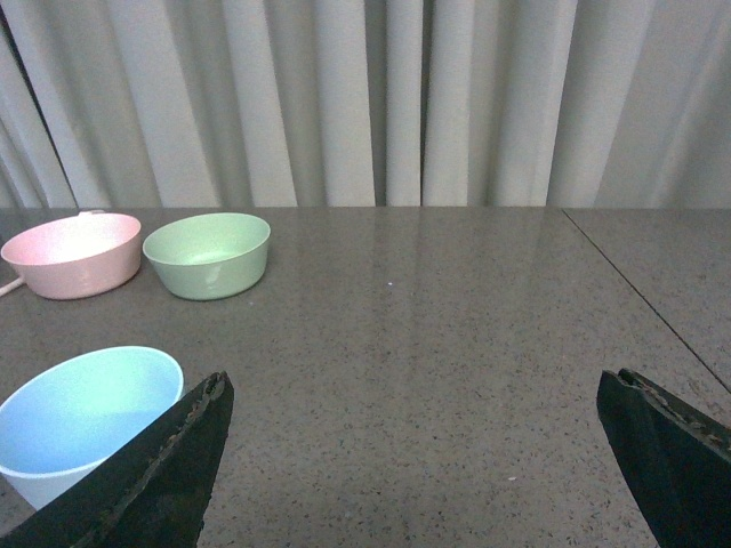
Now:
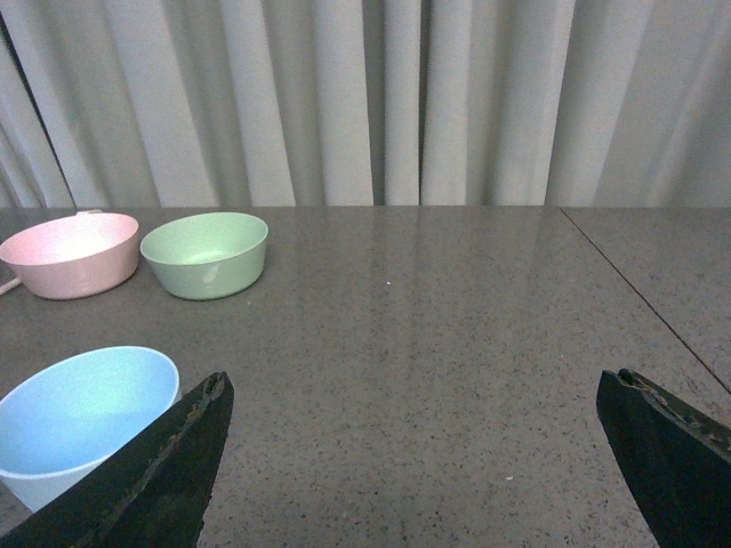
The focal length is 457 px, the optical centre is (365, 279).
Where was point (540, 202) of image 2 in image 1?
[542, 203]
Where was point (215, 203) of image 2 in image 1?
[217, 204]
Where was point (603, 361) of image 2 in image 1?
[605, 361]
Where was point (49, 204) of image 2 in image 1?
[51, 205]
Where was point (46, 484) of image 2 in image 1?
[48, 483]
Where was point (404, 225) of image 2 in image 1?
[406, 226]
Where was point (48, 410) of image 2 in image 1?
[52, 409]
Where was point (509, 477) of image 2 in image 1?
[512, 478]
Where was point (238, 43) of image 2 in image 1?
[240, 44]
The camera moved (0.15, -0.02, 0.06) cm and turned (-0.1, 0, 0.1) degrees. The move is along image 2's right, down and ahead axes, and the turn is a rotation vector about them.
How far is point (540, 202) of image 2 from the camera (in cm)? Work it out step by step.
Match in image 1: (542, 203)
Lens distortion: small
Without the rotation = (542, 203) rotated by (0.1, 0, -0.1) degrees = (542, 202)
Shift in x = 542 - 540 = 2 px, too small to triangulate
Estimated depth ≈ 63.0 cm
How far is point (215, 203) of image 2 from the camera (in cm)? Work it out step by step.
Match in image 1: (217, 204)
Lens distortion: small
Without the rotation = (217, 204) rotated by (0.1, 0, -0.1) degrees = (217, 203)
Shift in x = 217 - 215 = 2 px, too small to triangulate
Estimated depth ≈ 64.3 cm
